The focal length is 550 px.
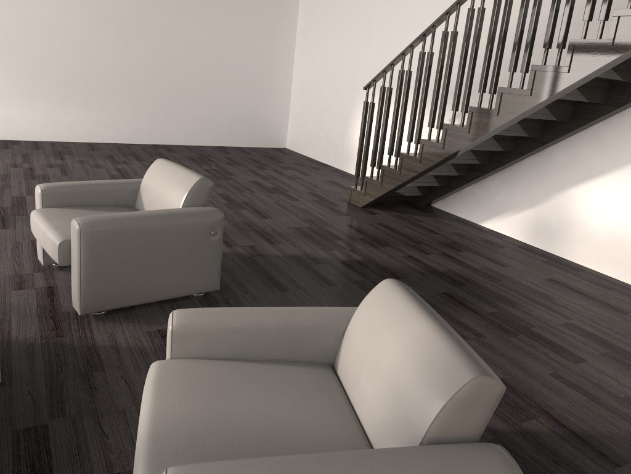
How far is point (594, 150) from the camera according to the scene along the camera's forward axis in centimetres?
461

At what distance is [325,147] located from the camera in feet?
28.3

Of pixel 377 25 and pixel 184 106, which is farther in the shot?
pixel 184 106

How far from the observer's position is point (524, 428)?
2349 millimetres

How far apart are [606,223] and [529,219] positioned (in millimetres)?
778

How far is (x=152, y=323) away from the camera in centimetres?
292

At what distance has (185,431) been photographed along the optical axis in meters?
1.47

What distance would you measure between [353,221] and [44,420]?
3.67 meters

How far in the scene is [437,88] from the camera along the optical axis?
486 cm

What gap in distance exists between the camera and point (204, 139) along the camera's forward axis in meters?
9.08

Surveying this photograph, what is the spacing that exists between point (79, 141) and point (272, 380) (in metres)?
7.44

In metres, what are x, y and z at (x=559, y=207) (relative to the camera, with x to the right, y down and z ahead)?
(2.20, -0.08, 4.93)

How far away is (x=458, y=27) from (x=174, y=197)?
161 inches

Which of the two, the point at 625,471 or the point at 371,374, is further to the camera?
the point at 625,471

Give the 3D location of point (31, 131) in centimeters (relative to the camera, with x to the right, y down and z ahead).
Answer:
(-409, -121, 785)

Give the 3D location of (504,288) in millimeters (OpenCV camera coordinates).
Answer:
(1381, 531, 3993)

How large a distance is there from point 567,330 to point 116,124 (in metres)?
7.11

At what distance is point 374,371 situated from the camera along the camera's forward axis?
1.65 metres

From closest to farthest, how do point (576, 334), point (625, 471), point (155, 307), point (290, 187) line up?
point (625, 471) < point (155, 307) < point (576, 334) < point (290, 187)

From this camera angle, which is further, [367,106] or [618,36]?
[367,106]

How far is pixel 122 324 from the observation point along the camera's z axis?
2.88 metres

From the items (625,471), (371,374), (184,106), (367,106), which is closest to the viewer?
(371,374)

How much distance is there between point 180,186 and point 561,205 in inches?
135
